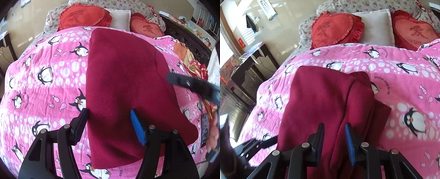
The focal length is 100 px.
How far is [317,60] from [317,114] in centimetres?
21.5

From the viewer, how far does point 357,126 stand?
4.28 inches

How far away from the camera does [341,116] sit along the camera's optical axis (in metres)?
0.124

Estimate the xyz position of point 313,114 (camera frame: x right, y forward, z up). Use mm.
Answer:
(-27, 154, -40)

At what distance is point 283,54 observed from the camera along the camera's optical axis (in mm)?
1482

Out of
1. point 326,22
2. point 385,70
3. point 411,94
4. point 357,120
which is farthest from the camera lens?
point 326,22

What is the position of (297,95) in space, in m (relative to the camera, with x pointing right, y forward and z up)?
(-0.063, 0.182, -0.011)

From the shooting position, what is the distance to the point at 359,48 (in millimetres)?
296

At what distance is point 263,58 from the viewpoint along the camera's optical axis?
133.3 cm

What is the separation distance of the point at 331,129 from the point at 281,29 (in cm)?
152.9

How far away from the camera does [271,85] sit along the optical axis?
373mm

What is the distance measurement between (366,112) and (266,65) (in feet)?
7.047

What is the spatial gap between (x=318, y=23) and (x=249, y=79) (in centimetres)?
212.3

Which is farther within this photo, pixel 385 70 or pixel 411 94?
pixel 385 70

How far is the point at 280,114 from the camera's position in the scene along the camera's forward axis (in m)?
0.289

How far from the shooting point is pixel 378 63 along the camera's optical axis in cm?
21.5

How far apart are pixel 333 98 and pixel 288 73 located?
268 mm

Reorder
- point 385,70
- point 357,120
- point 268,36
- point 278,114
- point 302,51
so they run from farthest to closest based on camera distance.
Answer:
point 268,36 → point 302,51 → point 278,114 → point 385,70 → point 357,120

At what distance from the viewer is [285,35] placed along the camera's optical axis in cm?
118.5

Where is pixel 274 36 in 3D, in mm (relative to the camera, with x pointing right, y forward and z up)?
(-859, 1213, 857)

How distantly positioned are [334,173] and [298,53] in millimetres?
859

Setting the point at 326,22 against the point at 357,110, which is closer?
the point at 357,110

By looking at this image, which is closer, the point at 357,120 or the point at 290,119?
the point at 357,120
